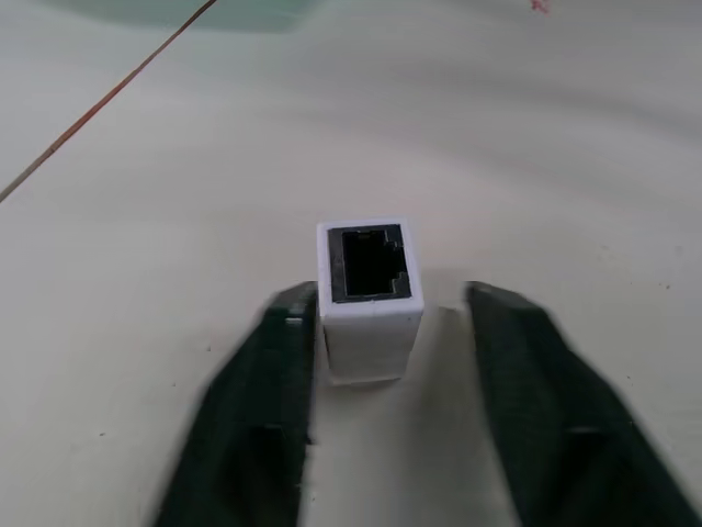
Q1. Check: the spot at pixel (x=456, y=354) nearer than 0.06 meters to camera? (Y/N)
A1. N.

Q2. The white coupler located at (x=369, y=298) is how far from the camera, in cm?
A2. Maybe 8.3 centimeters.

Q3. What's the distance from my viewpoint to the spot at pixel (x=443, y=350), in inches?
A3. The spot at pixel (x=443, y=350) sits about 3.9 inches away.

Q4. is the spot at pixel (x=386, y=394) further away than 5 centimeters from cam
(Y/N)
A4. Y.

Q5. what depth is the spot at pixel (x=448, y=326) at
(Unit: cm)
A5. Maybe 10.3 centimeters.

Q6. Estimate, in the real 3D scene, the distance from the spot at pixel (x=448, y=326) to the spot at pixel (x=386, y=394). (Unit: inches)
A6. It's about 0.9 inches.

